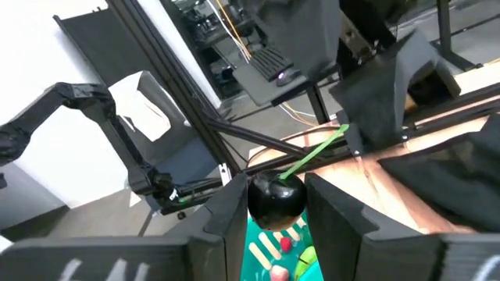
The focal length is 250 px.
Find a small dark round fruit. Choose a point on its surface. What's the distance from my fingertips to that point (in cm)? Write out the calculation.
Where the fingertips would meet: at (279, 184), depth ≈ 10.9 cm
Small dark round fruit: at (276, 195), depth ≈ 9.5 cm
Ahead = object depth − fingertip depth = 9.5 − 10.9 = -1.4 cm
Right of the fingertips ≈ -0.2 cm
Down from the fingertips ≈ 0.2 cm
Straight-line distance = √(ahead² + right² + down²) = √((-1.4)² + (-0.2)² + 0.2²) = 1.4 cm
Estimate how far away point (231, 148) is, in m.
0.74
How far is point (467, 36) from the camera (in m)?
2.25
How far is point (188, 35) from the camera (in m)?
3.62
